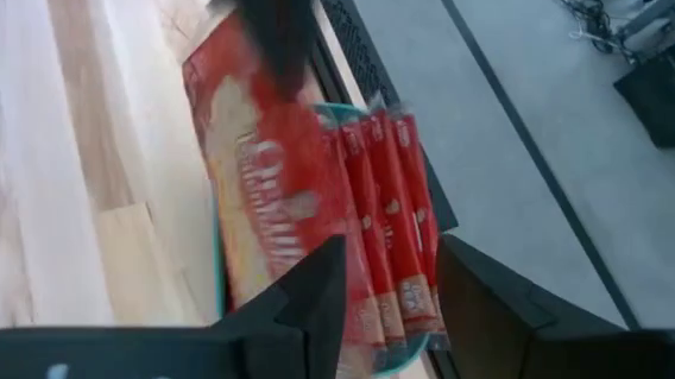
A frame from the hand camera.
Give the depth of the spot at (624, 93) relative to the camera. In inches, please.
84.1in
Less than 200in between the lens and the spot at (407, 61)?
yes
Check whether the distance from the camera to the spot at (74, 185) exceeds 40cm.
no
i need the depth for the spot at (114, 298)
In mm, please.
290mm
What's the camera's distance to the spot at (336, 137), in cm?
28.9cm
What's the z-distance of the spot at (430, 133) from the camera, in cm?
157.3cm
